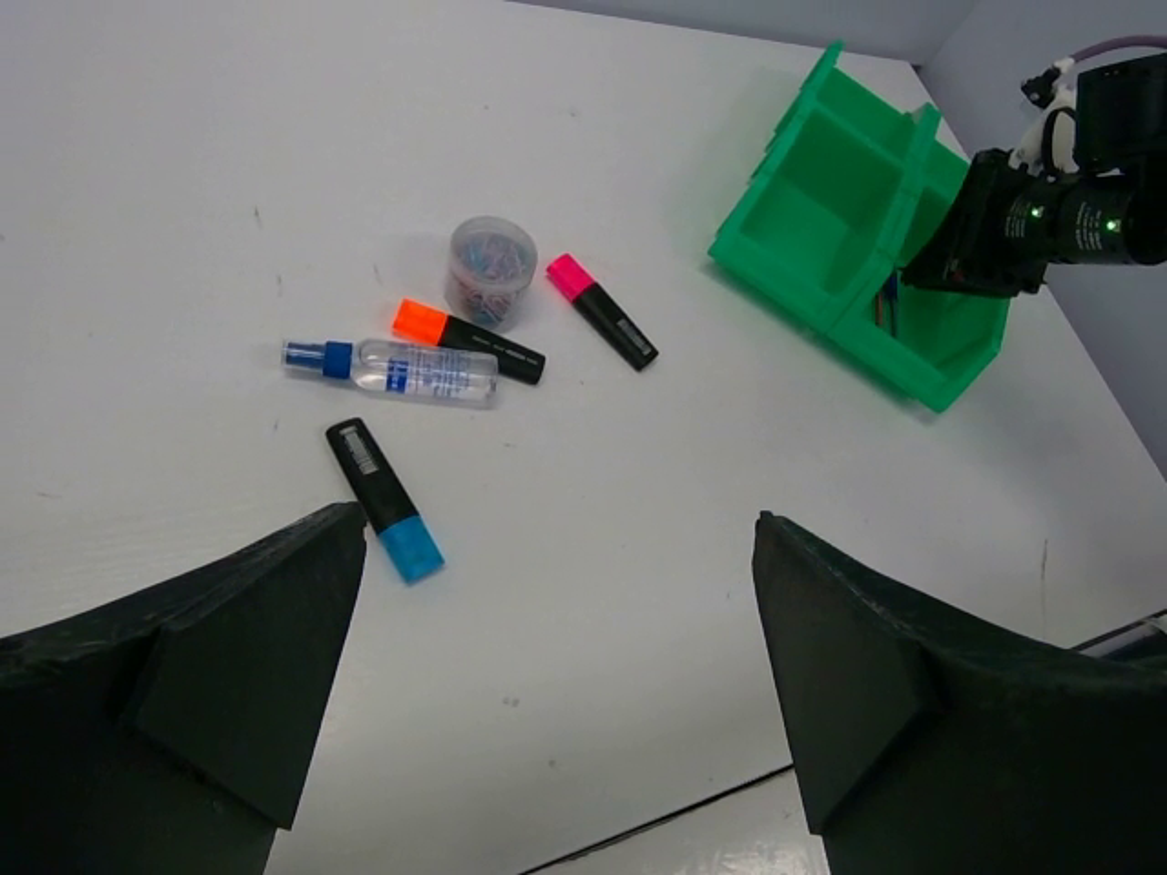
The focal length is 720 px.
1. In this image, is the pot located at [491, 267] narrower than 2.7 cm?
No
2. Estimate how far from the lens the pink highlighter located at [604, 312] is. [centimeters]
~52.8 cm
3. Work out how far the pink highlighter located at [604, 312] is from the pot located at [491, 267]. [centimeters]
~10.0 cm
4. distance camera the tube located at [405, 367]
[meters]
~0.442 m
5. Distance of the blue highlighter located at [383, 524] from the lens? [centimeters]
~40.6 cm
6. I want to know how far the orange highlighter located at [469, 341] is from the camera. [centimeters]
~47.7 cm
